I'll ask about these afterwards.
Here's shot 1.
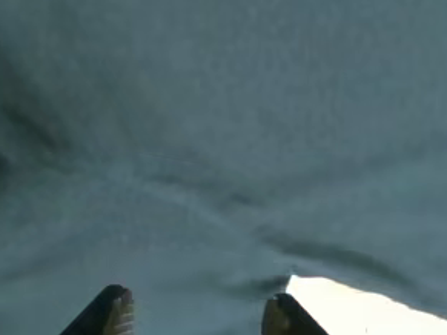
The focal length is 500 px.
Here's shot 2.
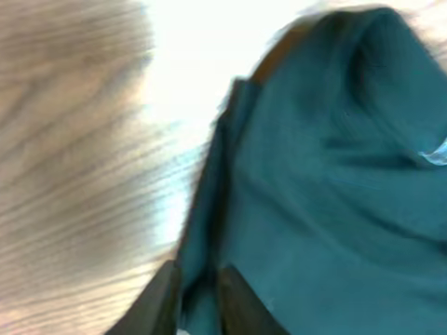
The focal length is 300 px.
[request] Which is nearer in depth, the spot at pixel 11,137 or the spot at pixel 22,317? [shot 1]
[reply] spot at pixel 11,137
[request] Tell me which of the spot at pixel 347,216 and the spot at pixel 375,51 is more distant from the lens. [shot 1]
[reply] spot at pixel 347,216
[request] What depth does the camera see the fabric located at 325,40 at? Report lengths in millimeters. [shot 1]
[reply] 235
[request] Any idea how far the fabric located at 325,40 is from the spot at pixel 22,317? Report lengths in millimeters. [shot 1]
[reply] 200
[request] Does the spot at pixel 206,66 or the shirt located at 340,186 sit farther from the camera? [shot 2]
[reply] shirt located at 340,186
